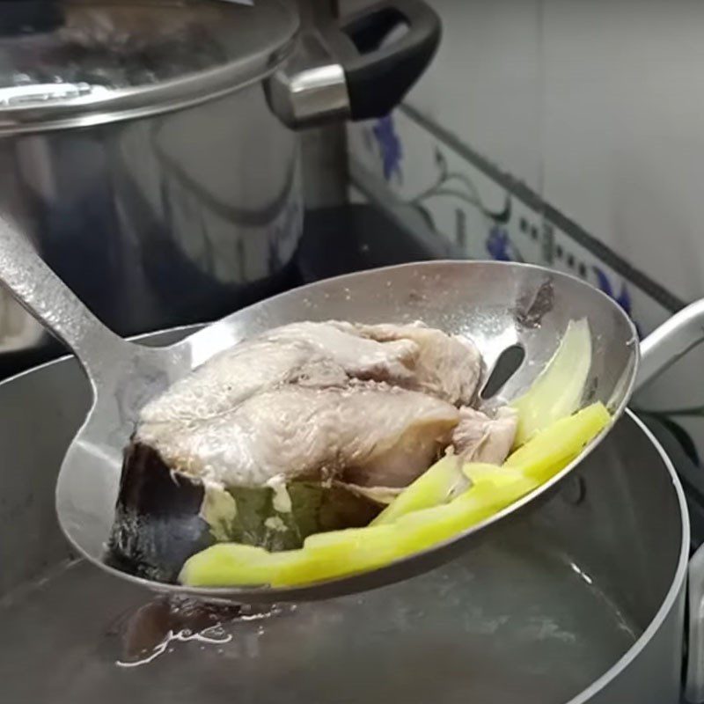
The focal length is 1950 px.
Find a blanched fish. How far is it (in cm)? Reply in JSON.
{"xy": [292, 437], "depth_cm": 35.9}
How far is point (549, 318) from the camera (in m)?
0.397
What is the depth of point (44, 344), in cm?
42.9
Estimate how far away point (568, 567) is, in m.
0.414
